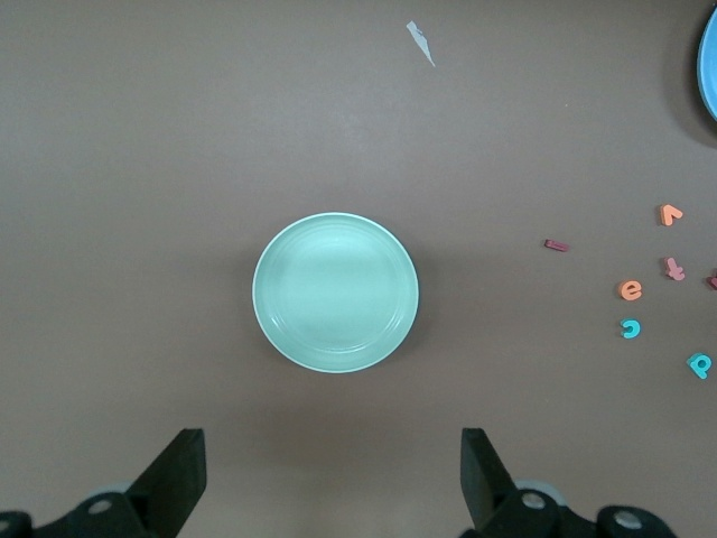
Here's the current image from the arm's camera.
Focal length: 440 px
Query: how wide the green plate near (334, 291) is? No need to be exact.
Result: 8 inches
